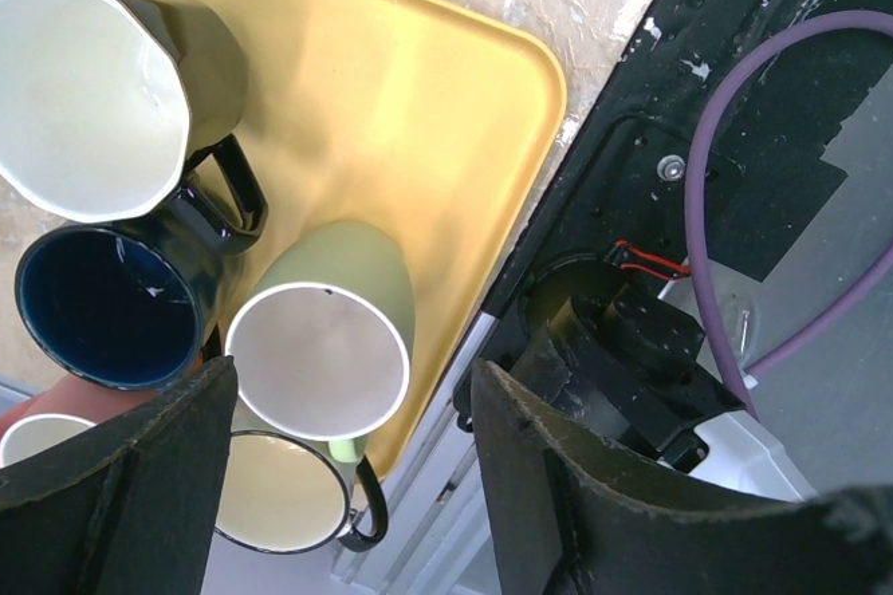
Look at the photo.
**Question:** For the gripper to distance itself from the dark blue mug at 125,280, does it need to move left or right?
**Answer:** right

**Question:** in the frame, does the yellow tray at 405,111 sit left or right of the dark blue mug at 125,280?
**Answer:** right

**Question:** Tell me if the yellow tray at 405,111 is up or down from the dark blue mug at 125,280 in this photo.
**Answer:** up

